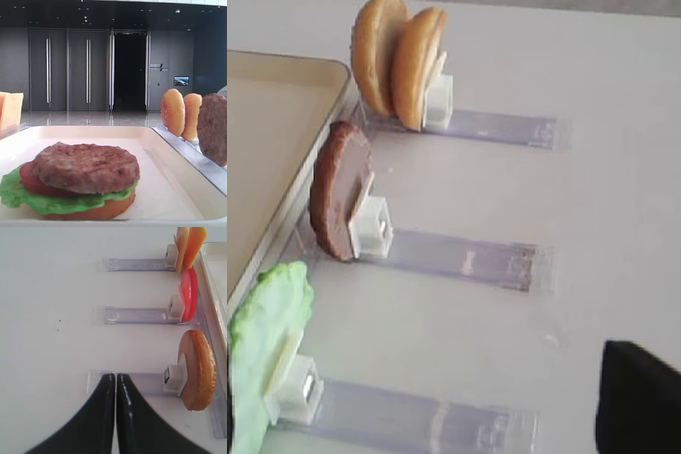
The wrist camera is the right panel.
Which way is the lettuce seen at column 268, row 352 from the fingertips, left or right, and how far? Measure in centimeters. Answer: 7.2 cm left
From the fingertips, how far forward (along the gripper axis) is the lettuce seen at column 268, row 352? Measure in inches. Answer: roughly 6.4 in
